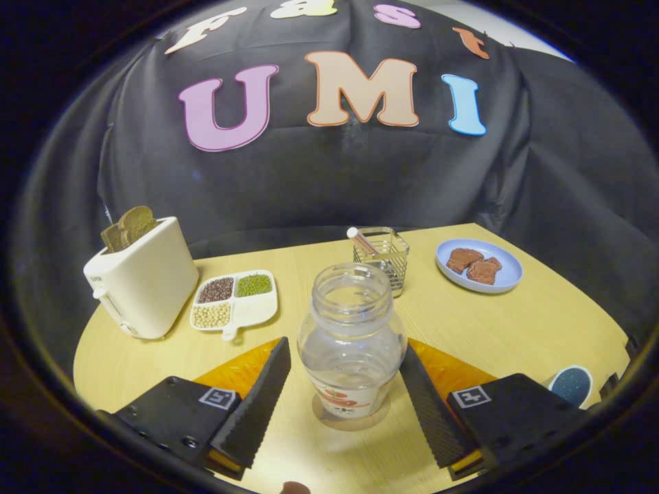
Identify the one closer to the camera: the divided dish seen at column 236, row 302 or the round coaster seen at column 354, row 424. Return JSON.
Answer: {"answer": "round coaster"}
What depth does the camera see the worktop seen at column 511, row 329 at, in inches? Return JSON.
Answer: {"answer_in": 9.4}
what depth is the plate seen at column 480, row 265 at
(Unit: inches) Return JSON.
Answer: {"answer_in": 15.2}
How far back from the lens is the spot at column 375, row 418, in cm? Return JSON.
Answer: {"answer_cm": 16.0}
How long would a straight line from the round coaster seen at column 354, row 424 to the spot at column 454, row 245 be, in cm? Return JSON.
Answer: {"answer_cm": 46.5}
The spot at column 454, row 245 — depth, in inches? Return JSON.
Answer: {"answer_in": 18.5}
